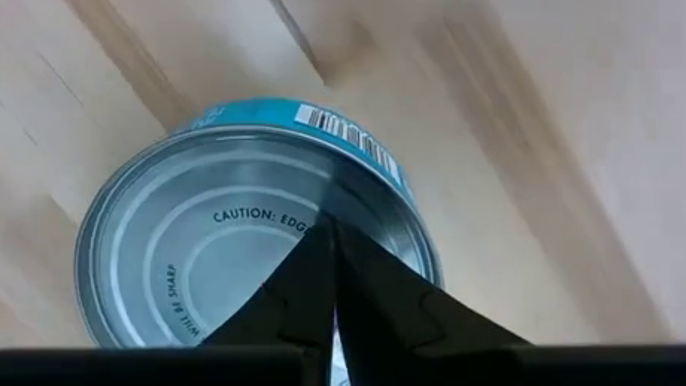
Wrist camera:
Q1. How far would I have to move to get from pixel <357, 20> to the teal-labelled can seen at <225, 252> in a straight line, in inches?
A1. Around 2.4 in

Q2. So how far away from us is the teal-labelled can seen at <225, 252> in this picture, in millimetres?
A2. Around 113 mm

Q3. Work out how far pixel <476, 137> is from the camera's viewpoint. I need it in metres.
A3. Around 0.121 m

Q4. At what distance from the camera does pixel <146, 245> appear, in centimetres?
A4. Around 11.1 cm

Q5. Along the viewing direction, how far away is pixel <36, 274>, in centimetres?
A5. Around 13.5 cm

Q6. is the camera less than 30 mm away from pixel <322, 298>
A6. No

